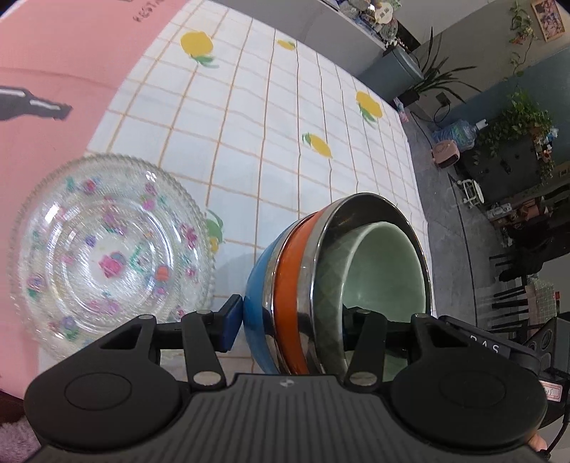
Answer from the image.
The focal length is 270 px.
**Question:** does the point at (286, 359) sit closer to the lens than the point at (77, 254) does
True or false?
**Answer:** true

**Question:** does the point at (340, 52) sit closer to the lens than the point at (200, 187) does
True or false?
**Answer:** false

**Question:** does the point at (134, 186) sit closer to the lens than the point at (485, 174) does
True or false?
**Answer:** true

